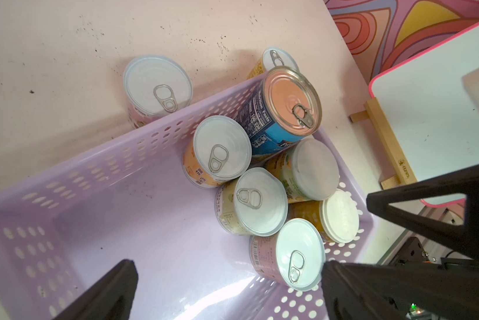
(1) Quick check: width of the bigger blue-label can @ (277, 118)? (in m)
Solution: 0.102 m.
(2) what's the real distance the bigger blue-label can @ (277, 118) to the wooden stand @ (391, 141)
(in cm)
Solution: 34.0 cm.
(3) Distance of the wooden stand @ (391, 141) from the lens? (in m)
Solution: 0.402 m.
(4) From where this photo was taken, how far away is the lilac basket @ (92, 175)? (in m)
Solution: 0.182 m.
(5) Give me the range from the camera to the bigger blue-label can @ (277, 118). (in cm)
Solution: 21.3 cm.
